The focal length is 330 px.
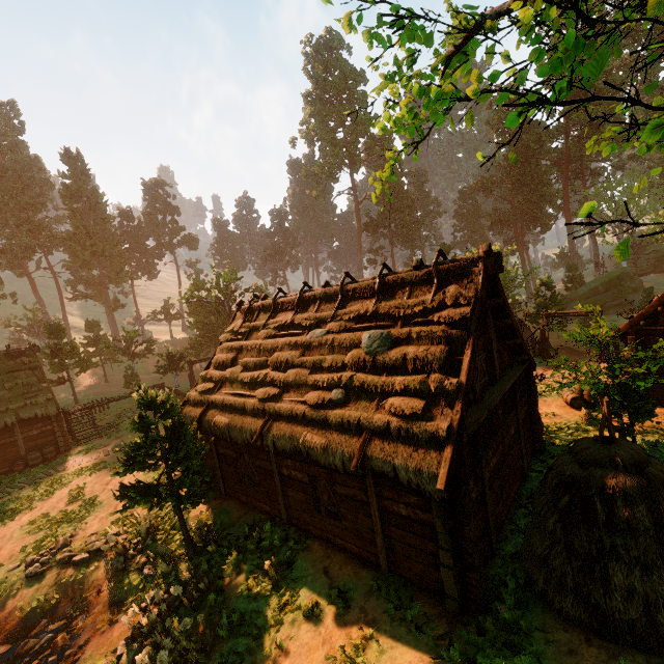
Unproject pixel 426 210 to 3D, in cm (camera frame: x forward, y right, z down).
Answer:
(6575, 1880, -2414)

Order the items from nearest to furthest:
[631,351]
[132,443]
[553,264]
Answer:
[132,443] < [631,351] < [553,264]

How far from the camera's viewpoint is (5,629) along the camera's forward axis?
428 inches

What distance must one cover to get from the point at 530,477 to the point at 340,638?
8211mm

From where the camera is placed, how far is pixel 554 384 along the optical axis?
64.9 ft

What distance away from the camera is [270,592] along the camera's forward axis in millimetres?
9164

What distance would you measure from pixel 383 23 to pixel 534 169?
62.2 m

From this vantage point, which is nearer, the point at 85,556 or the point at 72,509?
the point at 85,556

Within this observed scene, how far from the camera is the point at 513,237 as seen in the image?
58344 millimetres

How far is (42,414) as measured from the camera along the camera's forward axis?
902 inches

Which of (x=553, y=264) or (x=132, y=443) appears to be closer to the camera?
(x=132, y=443)

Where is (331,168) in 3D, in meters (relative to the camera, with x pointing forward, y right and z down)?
(63.88, -0.10, -31.44)

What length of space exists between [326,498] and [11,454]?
893 inches

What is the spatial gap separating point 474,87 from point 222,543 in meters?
14.0

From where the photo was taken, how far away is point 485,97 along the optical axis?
3412 millimetres

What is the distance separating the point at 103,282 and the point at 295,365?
6015cm

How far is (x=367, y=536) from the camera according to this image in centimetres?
902

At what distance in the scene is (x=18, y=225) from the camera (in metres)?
49.2

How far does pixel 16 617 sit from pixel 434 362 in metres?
16.0

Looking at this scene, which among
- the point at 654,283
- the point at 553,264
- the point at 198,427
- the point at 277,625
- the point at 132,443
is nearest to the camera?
the point at 277,625

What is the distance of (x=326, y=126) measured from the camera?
206 ft

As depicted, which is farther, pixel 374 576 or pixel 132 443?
pixel 132 443

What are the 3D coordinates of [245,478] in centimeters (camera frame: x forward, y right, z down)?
(1258, -328, 556)
